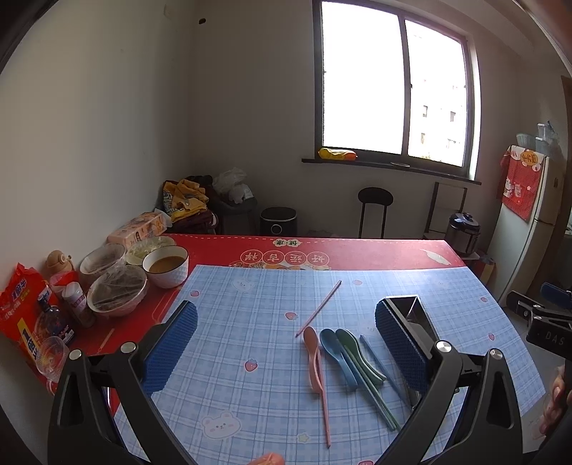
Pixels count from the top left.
Of the blue chopstick at column 374, row 355 and the spot at pixel column 152, row 185, which sits deeper in the scene?
spot at pixel column 152, row 185
Of the blue spoon at column 331, row 345 and the blue checked mat at column 250, row 322, which sits deeper in the scene?
blue checked mat
Of the lone pink chopstick at column 319, row 308 and the spot at pixel column 240, row 245, which sits deeper in the scene?
spot at pixel column 240, row 245
Of the pink spoon at column 311, row 343 and the red tablecloth at column 375, row 253, which sits deeper in the scene?
red tablecloth
Of the spot at pixel column 132, row 177 and the green spoon at column 349, row 343, which sits deeper in the scene?
spot at pixel column 132, row 177
Of the spot at pixel column 241, row 237 and the spot at pixel column 331, row 366, which sits deeper in the scene?
spot at pixel column 241, row 237
